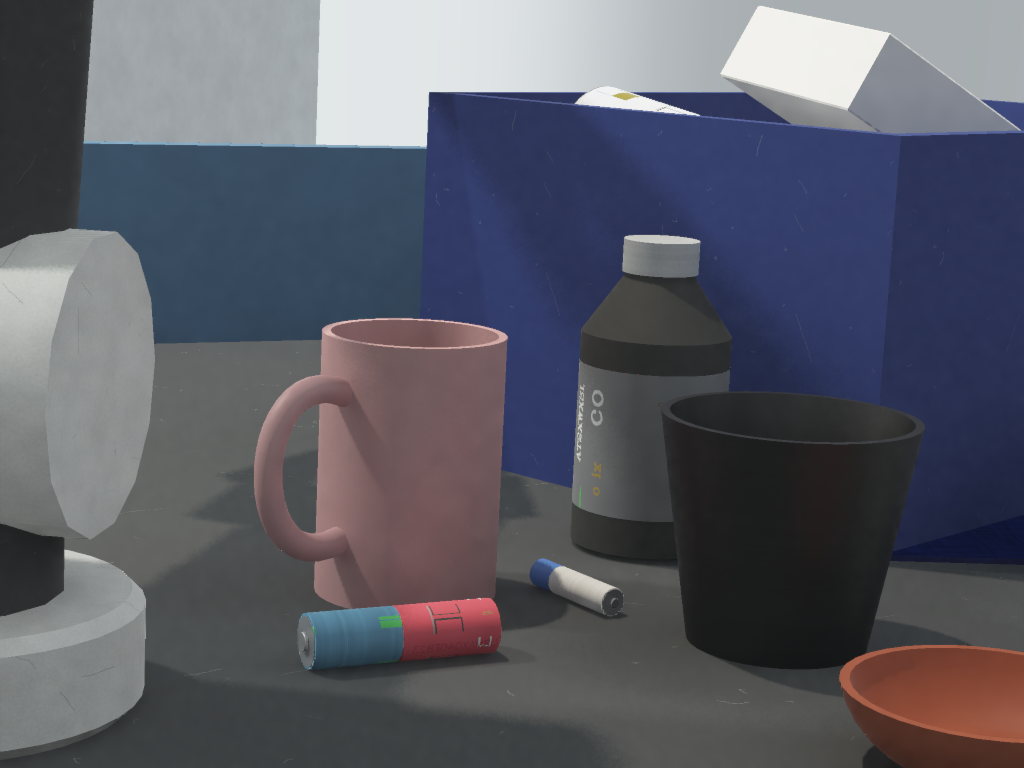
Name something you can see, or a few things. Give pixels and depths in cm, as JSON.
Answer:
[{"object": "cup", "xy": [785, 521], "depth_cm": 68.1}, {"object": "bottle", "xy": [627, 391], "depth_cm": 80.9}]

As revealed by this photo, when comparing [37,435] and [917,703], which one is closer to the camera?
[37,435]

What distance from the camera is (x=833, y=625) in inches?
27.41

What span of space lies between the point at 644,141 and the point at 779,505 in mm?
259

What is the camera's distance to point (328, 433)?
29.23 inches

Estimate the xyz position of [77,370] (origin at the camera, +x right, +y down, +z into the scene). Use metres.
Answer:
(-0.121, -0.004, 0.583)

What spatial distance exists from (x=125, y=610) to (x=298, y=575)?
0.170m

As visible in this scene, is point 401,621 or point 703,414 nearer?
point 401,621

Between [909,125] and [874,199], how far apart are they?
0.151m

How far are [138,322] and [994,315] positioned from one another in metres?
0.399

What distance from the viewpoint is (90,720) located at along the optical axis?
1.965 ft

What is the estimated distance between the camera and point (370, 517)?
0.733 metres

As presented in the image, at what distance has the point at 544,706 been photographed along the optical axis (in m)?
0.650

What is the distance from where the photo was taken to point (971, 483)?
34.86 inches

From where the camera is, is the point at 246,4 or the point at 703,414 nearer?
the point at 703,414

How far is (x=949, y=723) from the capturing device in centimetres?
63.6

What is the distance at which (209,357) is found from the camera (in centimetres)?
122.7

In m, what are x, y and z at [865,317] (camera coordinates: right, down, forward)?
(0.139, -0.026, 0.825)
